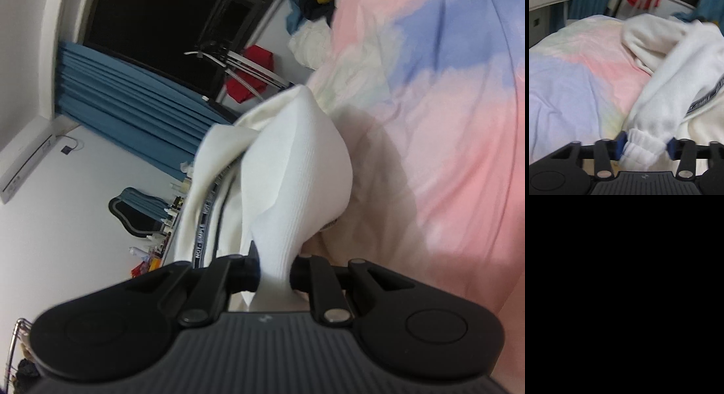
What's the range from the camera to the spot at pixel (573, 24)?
Roughly 47.7 centimeters from the viewpoint.
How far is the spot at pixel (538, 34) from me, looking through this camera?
It's 153.0 centimeters away.
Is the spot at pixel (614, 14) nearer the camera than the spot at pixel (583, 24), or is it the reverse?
The spot at pixel (583, 24) is closer to the camera.
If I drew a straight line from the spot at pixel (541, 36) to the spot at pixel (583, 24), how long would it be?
168.0 centimeters or so.
